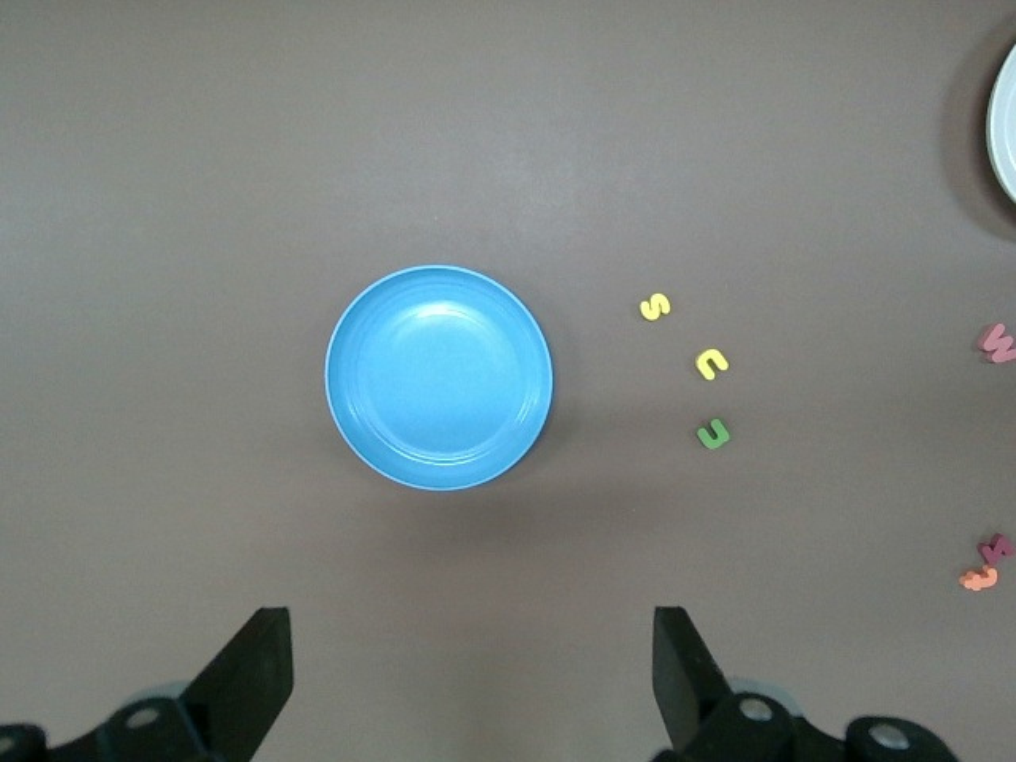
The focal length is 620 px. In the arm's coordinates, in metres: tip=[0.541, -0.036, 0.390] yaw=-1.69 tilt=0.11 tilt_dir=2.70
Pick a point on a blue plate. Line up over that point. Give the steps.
Blue plate: at (438, 373)
Where the gripper would land: (516, 374)
Offset right in the picture ≈ -0.070 m
Offset up in the picture ≈ 0.002 m
Picture right, in the arm's axes = (cos(yaw), sin(yaw)) = (cos(-1.69), sin(-1.69)) = (-0.119, -0.993)
Picture up, in the arm's axes = (-sin(yaw), cos(yaw)) = (0.993, -0.119)
Move = offset right × picture right + offset up × picture up = -0.070 × (-0.119, -0.993) + 0.002 × (0.993, -0.119) = (0.010, 0.069) m
Target = tip + move = (0.541, -0.036) + (0.010, 0.069) = (0.551, 0.033) m
Length of the move = √(0.010² + 0.069²) = 0.070 m
Lined up to begin with (within 0.02 m)? 0.070 ≥ 0.02, so no
